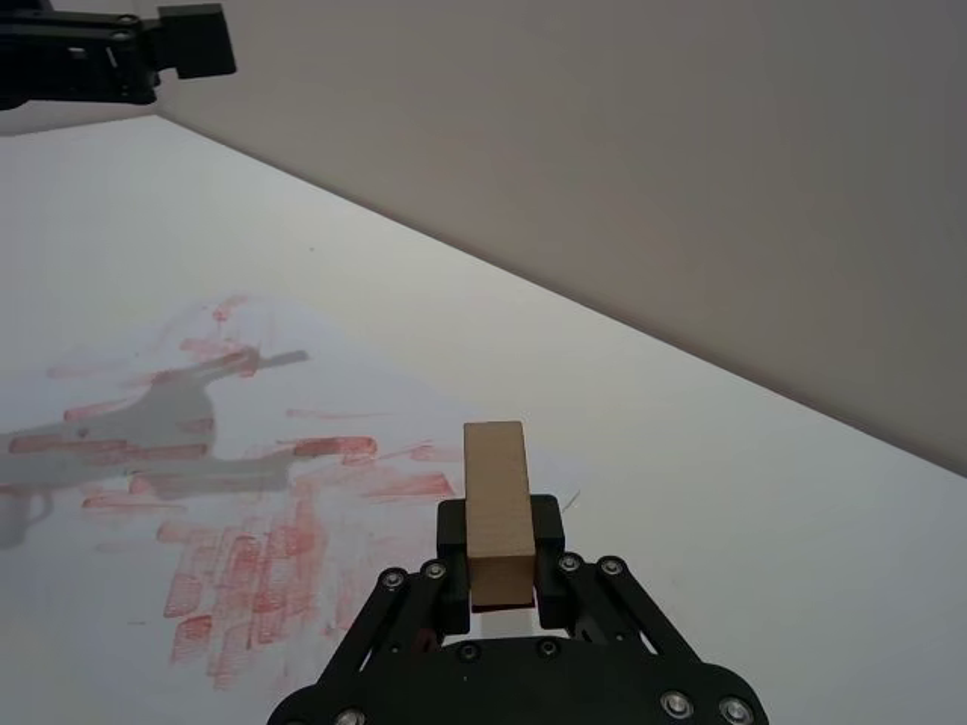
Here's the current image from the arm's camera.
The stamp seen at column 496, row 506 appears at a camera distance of 6.1 inches.
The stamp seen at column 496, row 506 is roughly 0.7 inches across.
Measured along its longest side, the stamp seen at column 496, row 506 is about 2.0 inches.
